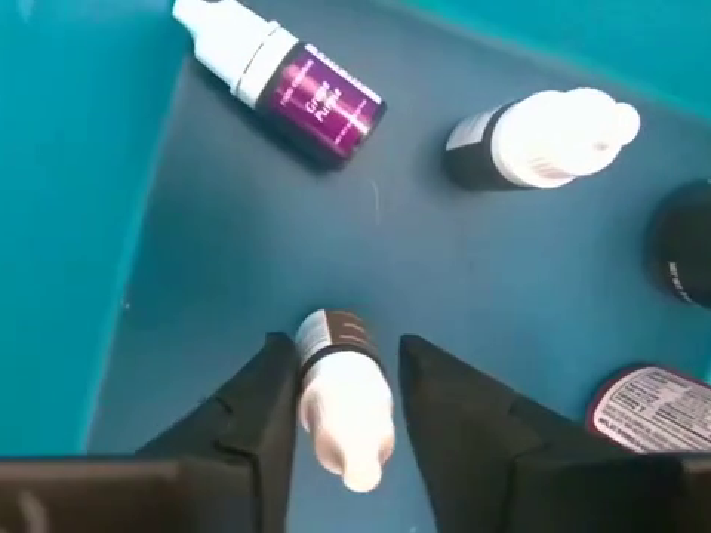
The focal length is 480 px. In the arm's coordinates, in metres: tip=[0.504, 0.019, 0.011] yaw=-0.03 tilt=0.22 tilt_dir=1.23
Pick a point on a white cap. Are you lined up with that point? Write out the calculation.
White cap: pixel (345, 406)
Spot straight below the gripper: (349, 351)
Gap right in the image ~ -0.005 m
Gap up in the image ~ 0.000 m
Image right, in the arm's axes = (cos(yaw), sin(yaw)) = (cos(-0.03), sin(-0.03)) = (1.000, -0.030)
Image up, in the arm's axes = (-sin(yaw), cos(yaw)) = (0.030, 1.000)
Move = gap right * image right + gap up * image up = -0.005 * (1.000, -0.030) + 0.000 * (0.030, 1.000) = (-0.005, 0.000) m
Goal = tip + move = (0.504, 0.019) + (-0.005, 0.000) = (0.499, 0.019) m
Length of the move = sqrt((-0.005)**2 + 0.000**2) = 0.005 m
Lined up (within 0.02 m)? 0.005 < 0.02, so yes
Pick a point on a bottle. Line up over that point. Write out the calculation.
Bottle: pixel (316, 102)
Spot straight below the gripper: (349, 351)
Gap right in the image ~ -0.008 m
Gap up in the image ~ 0.054 m
Image right, in the arm's axes = (cos(yaw), sin(yaw)) = (cos(-0.03), sin(-0.03)) = (1.000, -0.030)
Image up, in the arm's axes = (-sin(yaw), cos(yaw)) = (0.030, 1.000)
Move = gap right * image right + gap up * image up = -0.008 * (1.000, -0.030) + 0.054 * (0.030, 1.000) = (-0.006, 0.054) m
Goal = tip + move = (0.504, 0.019) + (-0.006, 0.054) = (0.498, 0.073) m
Length of the move = sqrt((-0.006)**2 + 0.054**2) = 0.054 m
Lined up already (within 0.02 m)? 0.054 >= 0.02, so no
